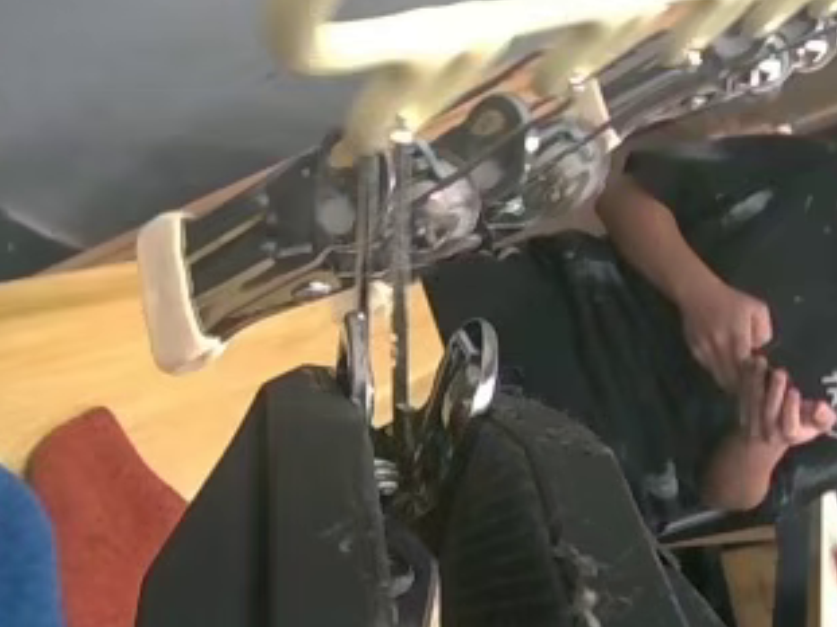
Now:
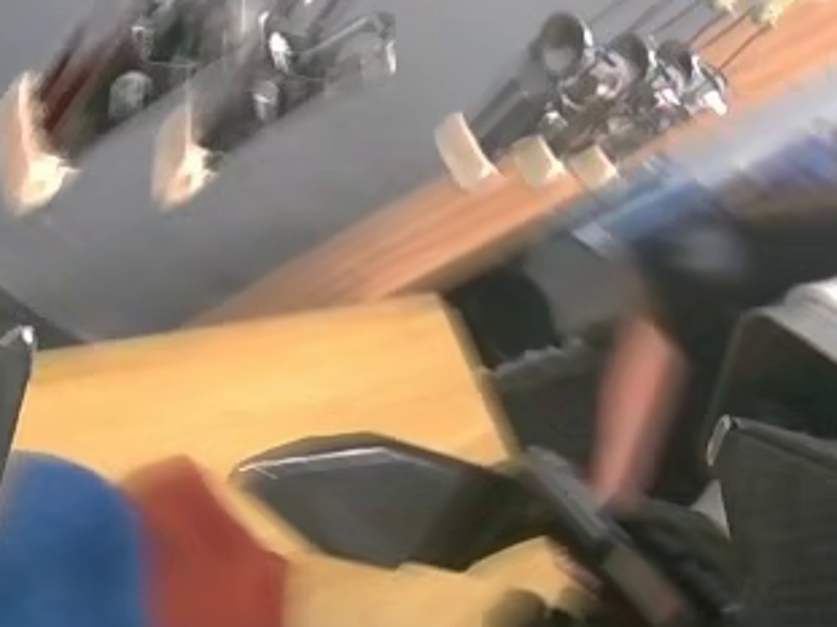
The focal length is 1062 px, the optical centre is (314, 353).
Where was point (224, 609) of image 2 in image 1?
hidden
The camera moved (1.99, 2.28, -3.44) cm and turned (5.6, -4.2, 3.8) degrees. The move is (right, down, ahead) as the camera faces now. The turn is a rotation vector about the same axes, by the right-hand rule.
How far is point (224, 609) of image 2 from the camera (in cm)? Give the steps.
Same point in image 1: hidden, so can't triangulate
Estimated depth ≈ 40.1 cm
